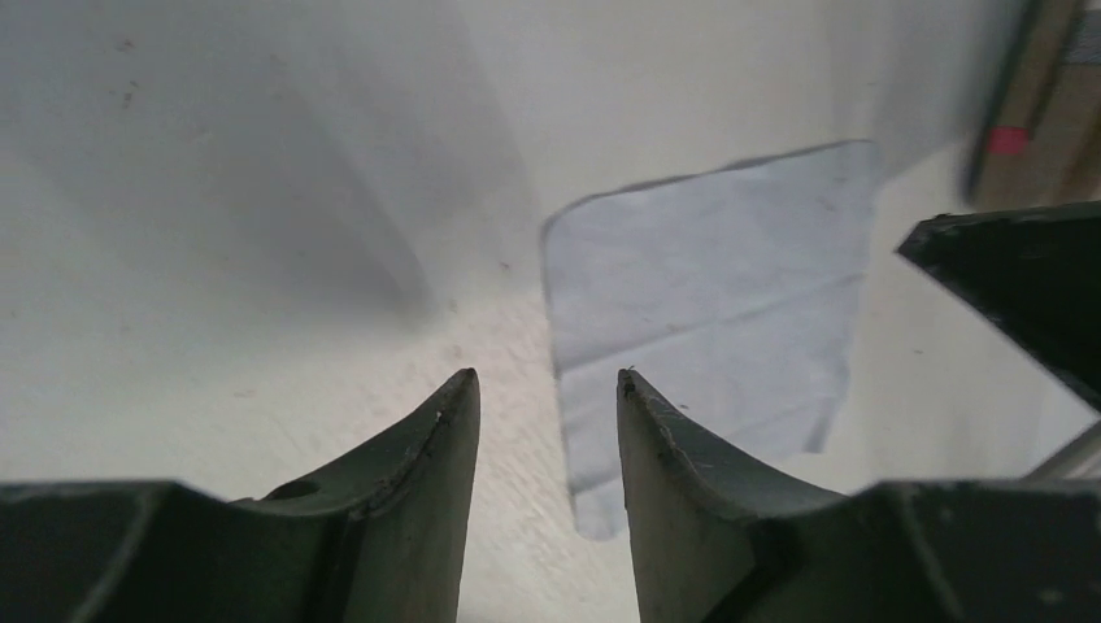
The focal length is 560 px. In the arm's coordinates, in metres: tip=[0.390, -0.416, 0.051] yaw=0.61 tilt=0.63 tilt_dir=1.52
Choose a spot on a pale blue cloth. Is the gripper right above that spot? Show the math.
Pale blue cloth: at (708, 286)
Spot straight below the gripper: (513, 341)
Gap right in the image: about 0.073 m
Gap up in the image: about 0.008 m
Image right, in the arm's axes = (cos(yaw), sin(yaw)) = (cos(0.61), sin(0.61)) = (0.820, 0.573)
Image up, in the arm's axes = (-sin(yaw), cos(yaw)) = (-0.573, 0.820)
Move = gap right * image right + gap up * image up = 0.073 * (0.820, 0.573) + 0.008 * (-0.573, 0.820) = (0.055, 0.048) m
New position = tip + move = (0.390, -0.416) + (0.055, 0.048) = (0.445, -0.368) m
Length of the move = sqrt(0.055^2 + 0.048^2) = 0.073 m
Lined up (within 0.02 m)? 0.073 >= 0.02, so no
